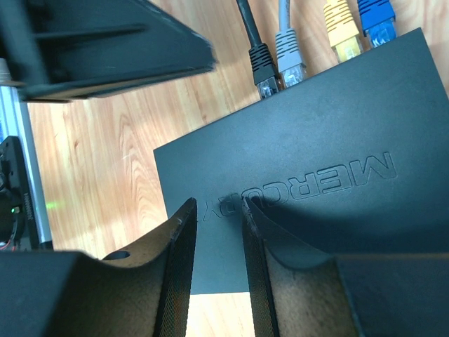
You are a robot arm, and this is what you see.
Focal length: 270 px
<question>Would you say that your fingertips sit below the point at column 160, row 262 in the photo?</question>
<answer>no</answer>
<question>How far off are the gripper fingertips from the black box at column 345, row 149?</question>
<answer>6.9 centimetres</answer>
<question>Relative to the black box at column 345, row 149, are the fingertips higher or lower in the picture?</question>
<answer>lower</answer>
